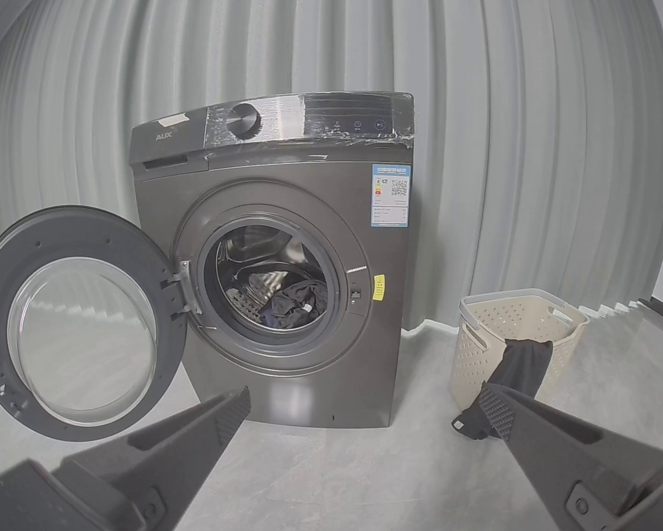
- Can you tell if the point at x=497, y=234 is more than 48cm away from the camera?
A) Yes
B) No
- A
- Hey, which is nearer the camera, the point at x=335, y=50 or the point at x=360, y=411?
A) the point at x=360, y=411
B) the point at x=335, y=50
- A
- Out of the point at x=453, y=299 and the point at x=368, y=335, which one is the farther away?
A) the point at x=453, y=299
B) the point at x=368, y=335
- A
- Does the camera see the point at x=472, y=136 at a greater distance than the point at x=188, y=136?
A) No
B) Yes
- B
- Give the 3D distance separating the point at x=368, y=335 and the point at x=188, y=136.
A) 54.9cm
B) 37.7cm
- A
